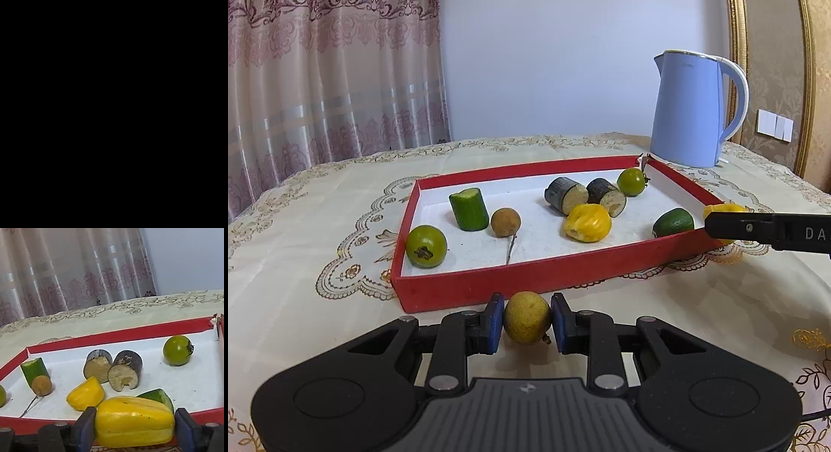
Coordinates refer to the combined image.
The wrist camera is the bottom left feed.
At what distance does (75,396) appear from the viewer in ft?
0.874

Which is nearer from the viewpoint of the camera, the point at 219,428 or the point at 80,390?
the point at 219,428

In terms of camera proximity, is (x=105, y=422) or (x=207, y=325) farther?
(x=207, y=325)

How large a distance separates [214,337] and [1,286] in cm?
95.3

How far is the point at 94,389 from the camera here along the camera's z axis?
265 millimetres

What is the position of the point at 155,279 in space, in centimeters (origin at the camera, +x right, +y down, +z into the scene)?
(24.0, -34.1, 142.6)

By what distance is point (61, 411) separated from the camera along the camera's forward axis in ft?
0.917

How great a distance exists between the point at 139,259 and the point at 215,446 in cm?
141.5

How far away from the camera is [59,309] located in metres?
1.170

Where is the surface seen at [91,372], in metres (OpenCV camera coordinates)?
(-0.024, 0.038, 0.305)

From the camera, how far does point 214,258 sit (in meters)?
1.111

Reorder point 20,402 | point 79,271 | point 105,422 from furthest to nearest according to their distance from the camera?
1. point 79,271
2. point 20,402
3. point 105,422

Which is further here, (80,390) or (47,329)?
(47,329)

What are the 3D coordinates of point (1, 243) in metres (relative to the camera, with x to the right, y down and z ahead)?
(-0.464, -0.400, 0.963)

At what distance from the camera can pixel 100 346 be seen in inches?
15.28

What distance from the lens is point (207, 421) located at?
0.165m

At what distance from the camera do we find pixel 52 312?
1.191 m

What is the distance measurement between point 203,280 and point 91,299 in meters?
0.560

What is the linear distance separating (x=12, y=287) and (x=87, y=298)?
36.6 cm

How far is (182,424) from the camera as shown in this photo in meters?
0.112

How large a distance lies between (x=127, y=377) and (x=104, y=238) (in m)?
1.152

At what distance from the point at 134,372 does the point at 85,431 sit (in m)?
0.172

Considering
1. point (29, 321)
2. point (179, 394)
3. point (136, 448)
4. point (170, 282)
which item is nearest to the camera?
point (136, 448)
